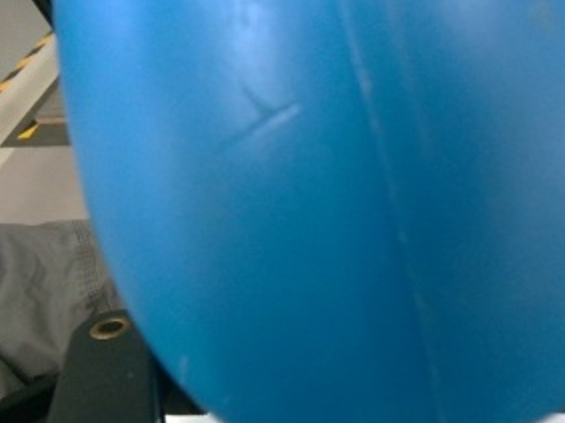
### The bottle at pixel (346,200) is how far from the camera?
Roughly 1.9 in from the viewpoint.

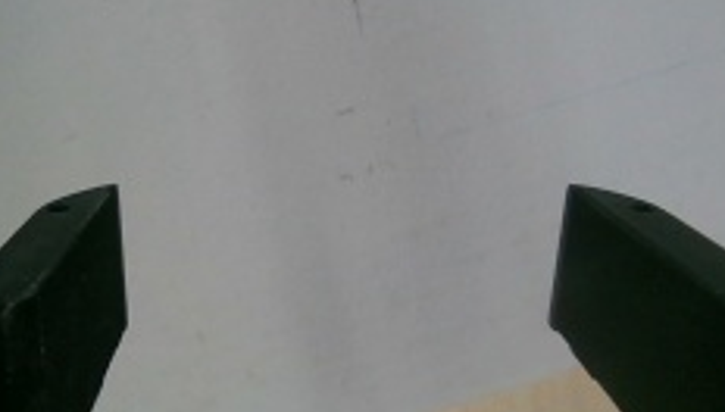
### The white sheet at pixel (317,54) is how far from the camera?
Roughly 10.8 in from the viewpoint.

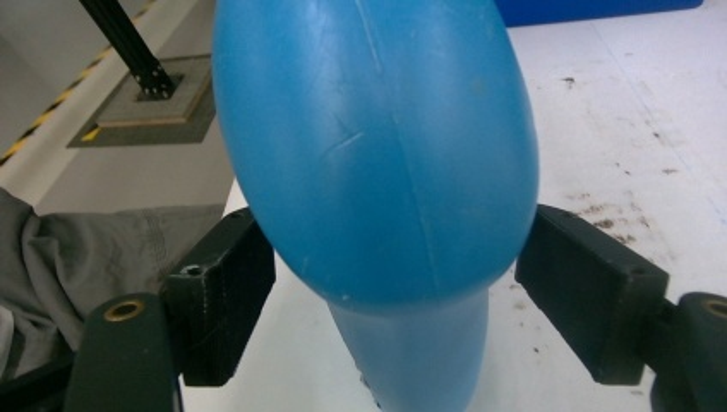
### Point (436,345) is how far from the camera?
Roughly 2.8 in from the viewpoint.

